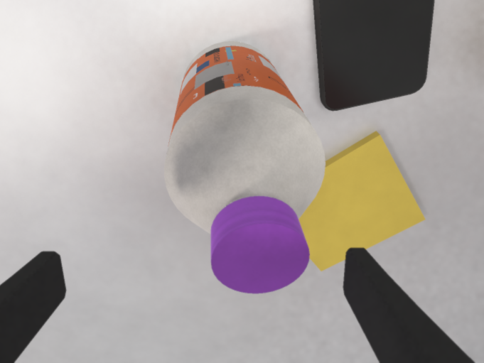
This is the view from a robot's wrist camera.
Could you tell me the side and height adjustment to line the gripper up with the phone at column 372, row 38 in centimetres?
right 9.7cm; up 7.8cm
how far till the fingertips are even with the tile at column 357, row 203
[centimetres]
18.3cm
Check whether the end effector's approach axis comes within 1cm of the bottle at column 244, row 166. Return a boolean.
false
How do I reposition the tool tip sideways and up or down so it's aimed at pixel column 176, row 339 in centimetres?
left 5.6cm; down 24.0cm
Estimate how far the tile at column 357, row 203 sits to the left or right of the gripper tips. [centimetres]
right 11.5cm
quick check: pixel column 426, row 269 left or right of the tool tip
right
Quick one: is pixel column 42, row 241 leftward of the tool tip? Return a boolean.
true
